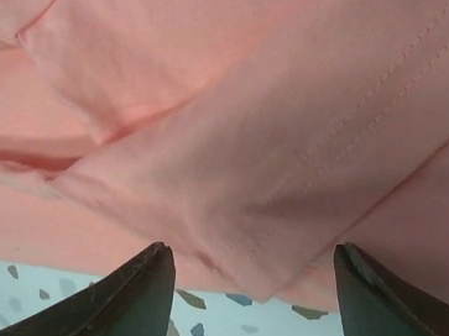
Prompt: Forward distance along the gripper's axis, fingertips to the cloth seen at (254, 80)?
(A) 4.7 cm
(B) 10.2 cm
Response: A

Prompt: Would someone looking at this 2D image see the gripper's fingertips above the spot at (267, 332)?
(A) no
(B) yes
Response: B

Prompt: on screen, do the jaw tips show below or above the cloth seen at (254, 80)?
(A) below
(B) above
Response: A

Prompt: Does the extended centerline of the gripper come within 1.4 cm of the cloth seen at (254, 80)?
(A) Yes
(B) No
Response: B

